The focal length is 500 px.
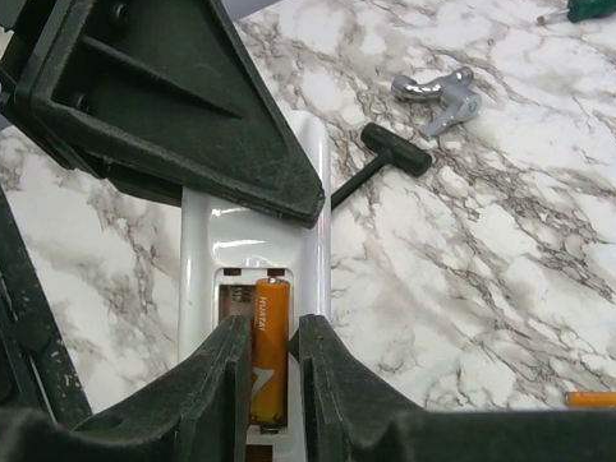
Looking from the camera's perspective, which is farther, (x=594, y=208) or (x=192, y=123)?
(x=594, y=208)

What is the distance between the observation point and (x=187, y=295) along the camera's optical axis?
155mm

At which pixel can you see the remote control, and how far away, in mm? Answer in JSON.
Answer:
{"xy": [219, 236], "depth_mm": 156}

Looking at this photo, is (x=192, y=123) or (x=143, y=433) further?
(x=192, y=123)

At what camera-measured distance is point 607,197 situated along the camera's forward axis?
1.459ft

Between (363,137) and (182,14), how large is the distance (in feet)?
1.17

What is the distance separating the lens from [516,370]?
359 millimetres

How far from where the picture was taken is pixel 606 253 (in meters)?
0.41

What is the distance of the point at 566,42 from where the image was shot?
22.82 inches

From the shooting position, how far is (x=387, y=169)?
1.604 feet

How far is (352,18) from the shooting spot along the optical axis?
2.131 ft

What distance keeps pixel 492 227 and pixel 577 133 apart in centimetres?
14.9

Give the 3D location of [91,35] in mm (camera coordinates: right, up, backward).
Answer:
(-60, 54, -140)

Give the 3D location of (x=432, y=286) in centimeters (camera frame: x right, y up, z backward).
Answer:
(10.1, -4.5, -40.7)

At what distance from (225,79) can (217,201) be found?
0.04 metres

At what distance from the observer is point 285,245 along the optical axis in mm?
156

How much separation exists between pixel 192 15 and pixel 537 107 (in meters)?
0.46

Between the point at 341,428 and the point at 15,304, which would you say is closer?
the point at 341,428
